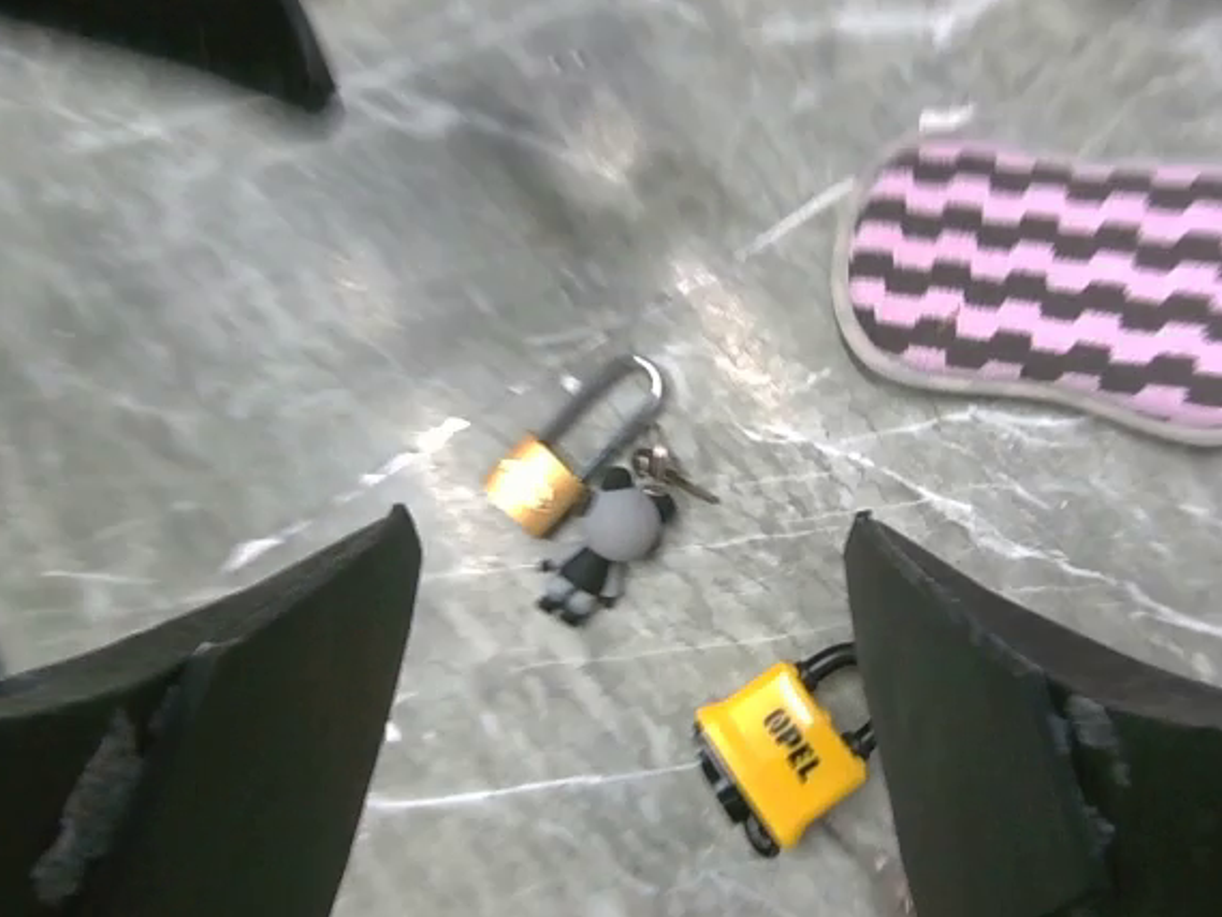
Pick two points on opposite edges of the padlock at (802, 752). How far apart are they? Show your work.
True size ≈ 4.3 cm
Opposite edges: (758, 677), (832, 804)
Apparent size = √((832 − 758)² + (804 − 677)²) = 147 px
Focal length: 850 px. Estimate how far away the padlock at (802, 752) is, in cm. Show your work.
Distance from the camera = focal length × true size ÷ apparent size = 850 × 4.3 ÷ 147 = 24.9 cm
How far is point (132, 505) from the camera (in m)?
0.332
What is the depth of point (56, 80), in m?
0.362
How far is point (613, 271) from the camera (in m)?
0.313
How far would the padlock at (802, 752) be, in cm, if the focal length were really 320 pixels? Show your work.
Distance from the camera = focal length × true size ÷ apparent size = 320 × 4.3 ÷ 147 = 9.4 cm
